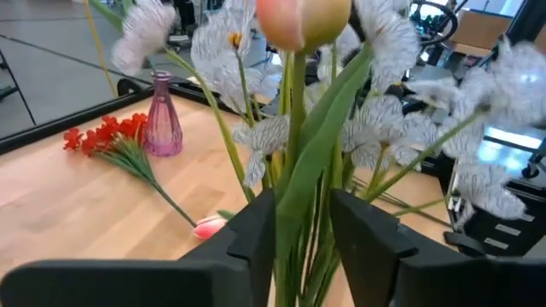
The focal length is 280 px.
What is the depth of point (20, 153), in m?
0.45
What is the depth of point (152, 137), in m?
0.51
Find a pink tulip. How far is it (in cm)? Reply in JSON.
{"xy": [209, 226], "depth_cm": 35.7}
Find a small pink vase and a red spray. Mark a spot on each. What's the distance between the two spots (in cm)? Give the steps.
Small pink vase: at (162, 126), depth ≈ 50.4 cm
Red spray: at (107, 135), depth ≈ 49.4 cm
Offset in the image plane ≈ 9.8 cm
Depth offset = 50.4 - 49.4 = 1.0 cm
Distance = sqrt(offset in the image plane^2 + depth offset^2) = sqrt(9.8^2 + 1.0^2) = 9.9 cm
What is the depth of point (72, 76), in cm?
286.3
